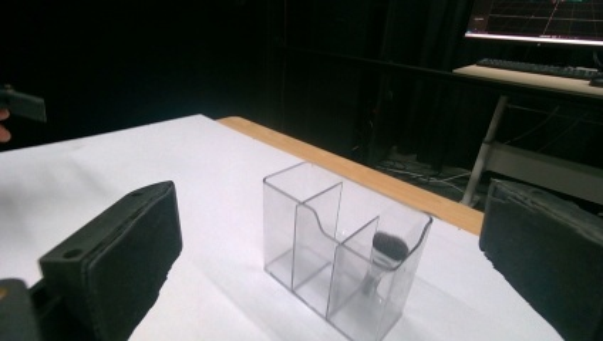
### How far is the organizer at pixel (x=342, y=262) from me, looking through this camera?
It's about 22.4 centimeters away.

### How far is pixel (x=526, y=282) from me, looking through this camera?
It's about 7.5 centimeters away.

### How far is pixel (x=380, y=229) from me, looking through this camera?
It's about 26.1 centimeters away.

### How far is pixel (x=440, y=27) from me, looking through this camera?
It's about 182.4 centimeters away.

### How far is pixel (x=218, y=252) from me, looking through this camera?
It's about 33.0 centimeters away.

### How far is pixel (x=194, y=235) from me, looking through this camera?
It's about 35.1 centimeters away.

